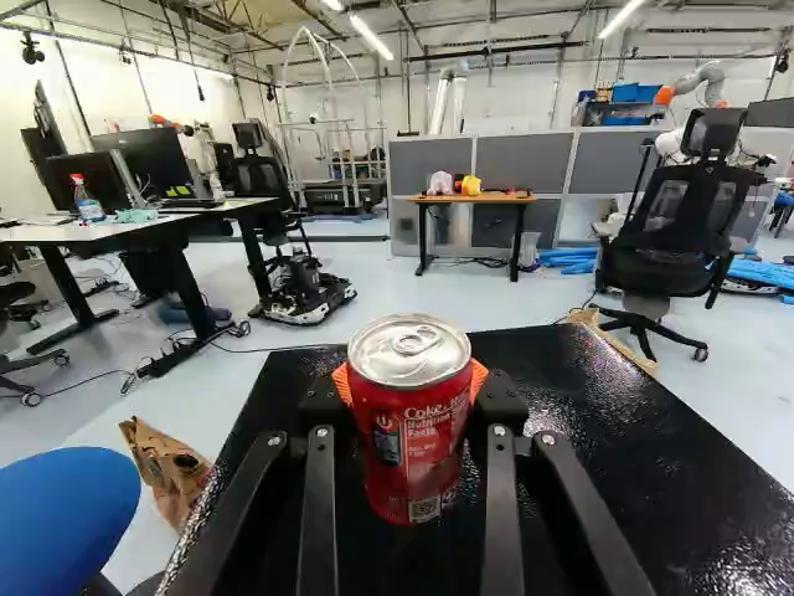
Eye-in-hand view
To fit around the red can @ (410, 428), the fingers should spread 5.1 centimetres.
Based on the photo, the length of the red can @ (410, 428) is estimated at 11.4 centimetres.
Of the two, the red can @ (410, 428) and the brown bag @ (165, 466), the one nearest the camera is the red can.
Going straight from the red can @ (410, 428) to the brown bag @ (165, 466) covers 106.7 centimetres.
